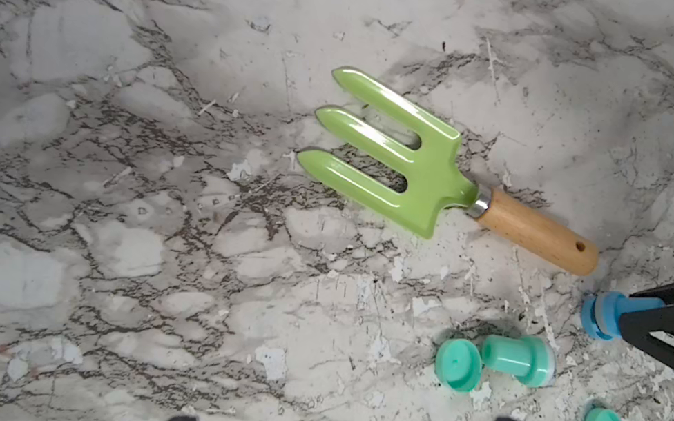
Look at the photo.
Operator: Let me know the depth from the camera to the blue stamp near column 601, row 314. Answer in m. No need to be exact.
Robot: 0.28 m
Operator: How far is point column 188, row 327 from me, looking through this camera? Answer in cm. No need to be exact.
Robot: 22 cm
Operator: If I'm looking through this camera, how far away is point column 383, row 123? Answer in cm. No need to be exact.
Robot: 27 cm
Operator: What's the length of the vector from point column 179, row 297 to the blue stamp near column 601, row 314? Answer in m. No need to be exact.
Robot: 0.24 m
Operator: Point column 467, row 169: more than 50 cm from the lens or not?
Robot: no
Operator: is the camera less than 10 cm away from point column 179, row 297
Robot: no
